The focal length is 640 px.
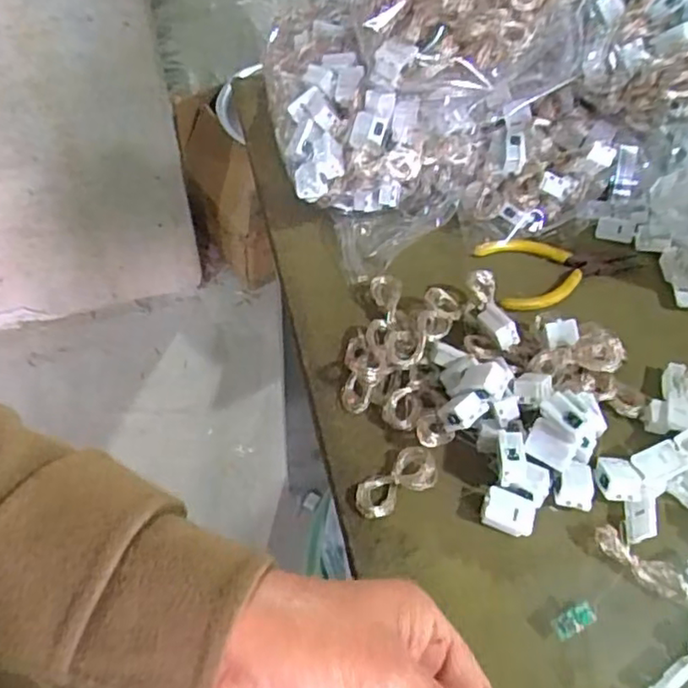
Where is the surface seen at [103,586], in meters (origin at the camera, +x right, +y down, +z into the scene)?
(-0.086, 0.087, 0.230)

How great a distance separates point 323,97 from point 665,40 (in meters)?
0.223

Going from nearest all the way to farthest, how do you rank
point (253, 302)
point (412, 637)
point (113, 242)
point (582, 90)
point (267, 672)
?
point (267, 672) → point (412, 637) → point (582, 90) → point (113, 242) → point (253, 302)

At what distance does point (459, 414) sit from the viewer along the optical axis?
1.139ft

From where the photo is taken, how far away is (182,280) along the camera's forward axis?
130.1cm

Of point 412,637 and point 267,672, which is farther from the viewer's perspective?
point 412,637

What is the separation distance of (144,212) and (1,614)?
99.4 centimetres

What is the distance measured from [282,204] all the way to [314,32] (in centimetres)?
13.1

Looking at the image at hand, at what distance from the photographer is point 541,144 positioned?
0.462 m

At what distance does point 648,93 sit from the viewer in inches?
16.29

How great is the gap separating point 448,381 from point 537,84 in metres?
0.206

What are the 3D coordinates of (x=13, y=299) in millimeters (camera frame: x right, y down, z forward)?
(-626, -84, 1215)

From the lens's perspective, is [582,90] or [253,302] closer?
[582,90]

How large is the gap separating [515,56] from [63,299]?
42.63 inches

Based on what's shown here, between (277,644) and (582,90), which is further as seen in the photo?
(582,90)

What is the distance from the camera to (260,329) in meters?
1.292

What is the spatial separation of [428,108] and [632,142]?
0.153 metres

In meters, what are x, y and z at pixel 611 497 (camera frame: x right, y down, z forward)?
(0.146, 0.084, 0.349)

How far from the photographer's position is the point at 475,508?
0.356 m

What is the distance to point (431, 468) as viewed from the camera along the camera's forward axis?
0.353 metres

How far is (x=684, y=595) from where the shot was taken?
32.2 cm

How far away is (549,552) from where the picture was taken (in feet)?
1.135

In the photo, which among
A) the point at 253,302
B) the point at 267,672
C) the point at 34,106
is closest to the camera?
the point at 267,672
